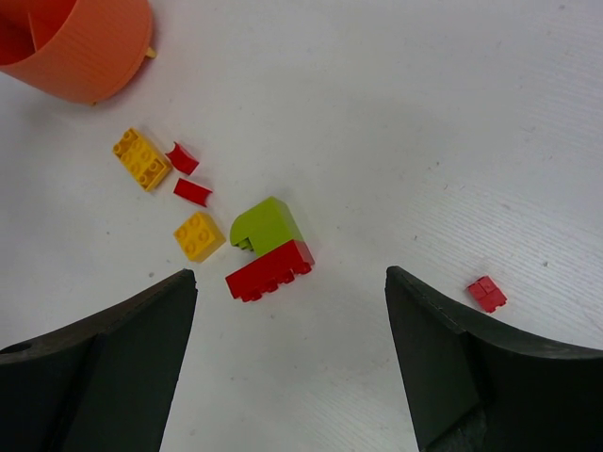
Would the lime brick located at column 266, row 225 have to shift right in the image to move horizontally toward the yellow brick located at column 142, row 158?
no
If you could just squeeze the yellow brick located at column 142, row 158 through an opening, would the small red brick located at column 487, row 293 make it through that same opening?
yes
In a 1x2 grid whose cells are indexed by increasing x, which cell contains the yellow square, column 1 or column 0?
column 0
Suppose the small red brick located at column 487, row 293 and the yellow brick located at column 142, row 158 traded containers that were each made to measure. Which would end up not fitting, the small red brick located at column 487, row 293 or the yellow brick located at column 142, row 158?
the yellow brick
Between the small red brick located at column 487, row 293 and the yellow square, which has the larger pixel column number, counting from the image's left edge: the yellow square or the small red brick located at column 487, row 293?
the small red brick
Which edge of the image, right or left, should be trimmed inward to remove the yellow brick located at column 142, row 158 while keeping the small red brick located at column 487, row 293?
left
